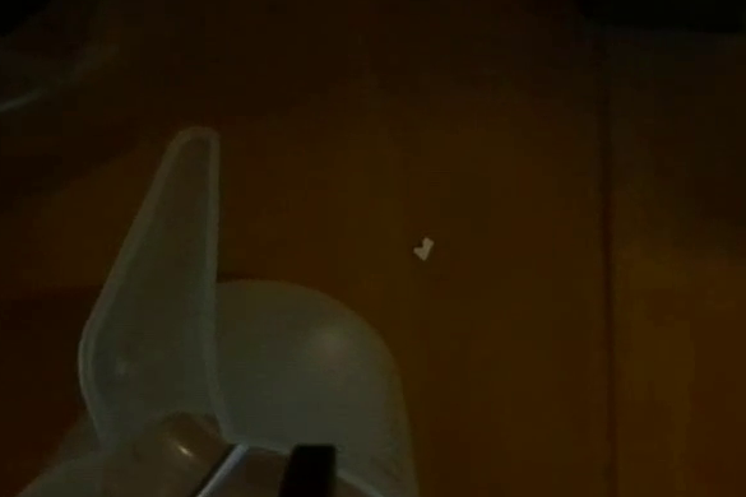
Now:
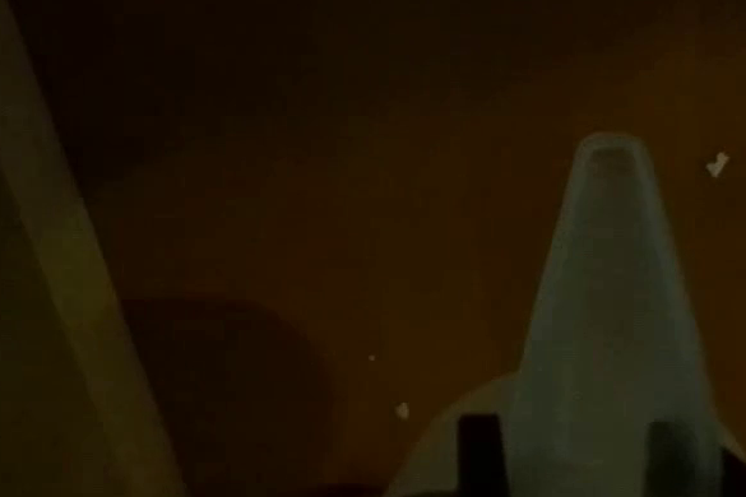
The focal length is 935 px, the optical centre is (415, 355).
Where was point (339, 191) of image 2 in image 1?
[49, 270]
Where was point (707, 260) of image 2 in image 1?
[424, 337]
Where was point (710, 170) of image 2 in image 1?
[418, 253]
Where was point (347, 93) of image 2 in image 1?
[43, 175]
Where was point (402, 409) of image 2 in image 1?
hidden
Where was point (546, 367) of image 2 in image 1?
moved
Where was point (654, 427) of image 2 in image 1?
moved
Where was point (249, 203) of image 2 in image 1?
out of view
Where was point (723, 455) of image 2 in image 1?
on the gripper
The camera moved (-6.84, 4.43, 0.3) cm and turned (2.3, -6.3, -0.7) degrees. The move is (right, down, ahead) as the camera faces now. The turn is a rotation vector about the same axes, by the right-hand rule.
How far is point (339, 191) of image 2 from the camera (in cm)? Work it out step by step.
Same point in image 1: (49, 270)
Lens distortion: small
Without the rotation = (49, 270) rotated by (-2.3, 6.3, 0.7) degrees = (165, 306)
Shift in x = 165 − 339 = -174 px
Pixels from centre = 165 − 415 = -250 px
Depth = (focal length × move right − pixels from centre × move ahead) ÷ shift = (935 × (-6.84) − (-250) × 0.3) ÷ (-174) = (-6395.4 − (-75)) ÷ (-174) = -6320.4 ÷ (-174) = 36.3 cm
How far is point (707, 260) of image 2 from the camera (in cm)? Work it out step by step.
Same point in image 1: (424, 337)
Lens distortion: small
Without the rotation = (424, 337) rotated by (-2.3, 6.3, 0.7) degrees = (527, 375)
Shift in x = 527 − 707 = -180 px
Pixels from centre = 527 − 415 = 112 px
Depth = (focal length × move right − pixels from centre × move ahead) ÷ shift = (935 × (-6.84) − 112 × 0.3) ÷ (-180) = (-6395.4 − 33.6) ÷ (-180) = -6429 ÷ (-180) = 35.7 cm
